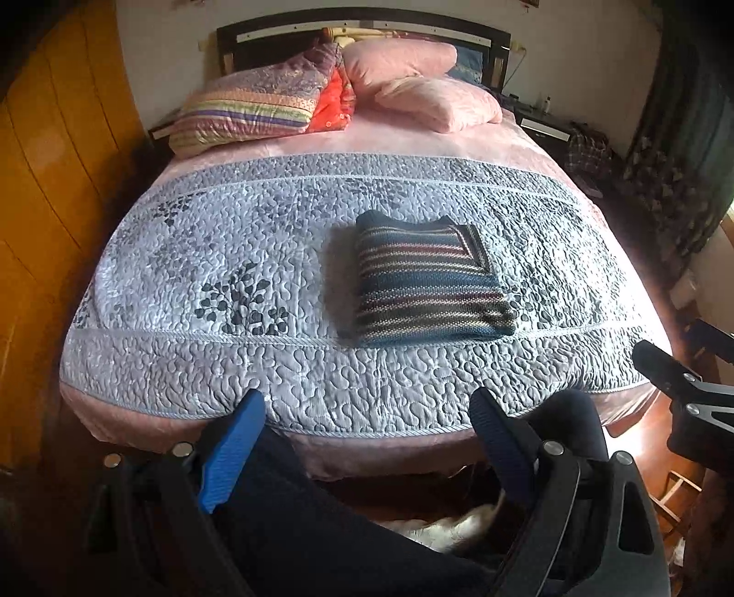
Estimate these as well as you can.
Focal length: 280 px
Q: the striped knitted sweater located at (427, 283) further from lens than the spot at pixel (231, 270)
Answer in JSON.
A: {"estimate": false}
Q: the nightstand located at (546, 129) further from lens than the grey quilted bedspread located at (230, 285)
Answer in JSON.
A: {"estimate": true}
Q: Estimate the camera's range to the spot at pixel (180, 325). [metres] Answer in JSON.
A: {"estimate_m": 0.467}
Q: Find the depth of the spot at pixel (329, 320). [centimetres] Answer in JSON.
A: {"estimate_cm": 48.7}
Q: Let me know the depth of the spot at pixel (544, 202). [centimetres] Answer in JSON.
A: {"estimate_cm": 73.2}
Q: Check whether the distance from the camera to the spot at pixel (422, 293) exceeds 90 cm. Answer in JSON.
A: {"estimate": false}
